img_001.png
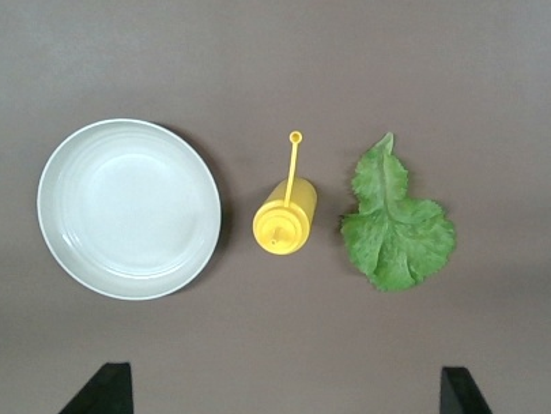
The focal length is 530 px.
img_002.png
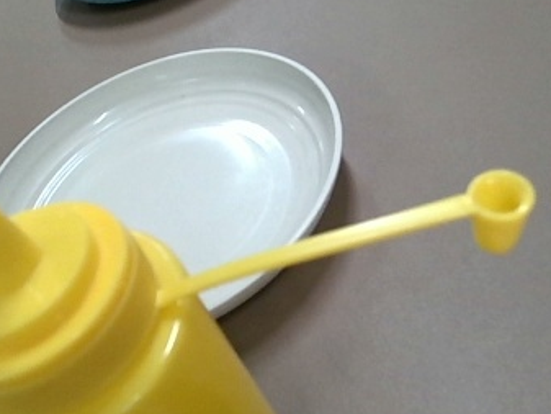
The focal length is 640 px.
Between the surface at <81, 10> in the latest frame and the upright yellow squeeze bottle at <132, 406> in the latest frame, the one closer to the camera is the upright yellow squeeze bottle at <132, 406> in the latest frame.
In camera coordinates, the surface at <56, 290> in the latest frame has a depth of 9.4 cm.
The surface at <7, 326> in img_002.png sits 9.2 cm from the camera.
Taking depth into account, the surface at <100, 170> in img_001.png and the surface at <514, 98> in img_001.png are 45.6 cm apart.
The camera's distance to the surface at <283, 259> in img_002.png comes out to 10.1 cm.
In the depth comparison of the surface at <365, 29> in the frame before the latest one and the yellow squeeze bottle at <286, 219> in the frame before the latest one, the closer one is the yellow squeeze bottle at <286, 219> in the frame before the latest one.
